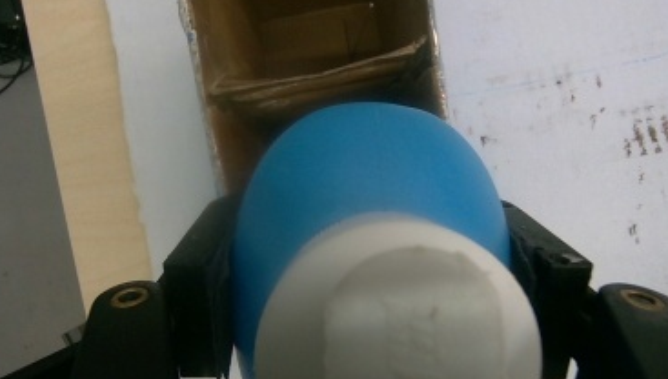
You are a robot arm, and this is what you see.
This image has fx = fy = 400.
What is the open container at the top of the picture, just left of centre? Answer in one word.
Box
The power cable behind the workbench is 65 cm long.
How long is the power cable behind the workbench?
65 cm
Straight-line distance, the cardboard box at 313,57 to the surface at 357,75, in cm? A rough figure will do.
14 centimeters
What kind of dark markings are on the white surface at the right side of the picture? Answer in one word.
Smudges
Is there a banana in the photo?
No, there isn't one.
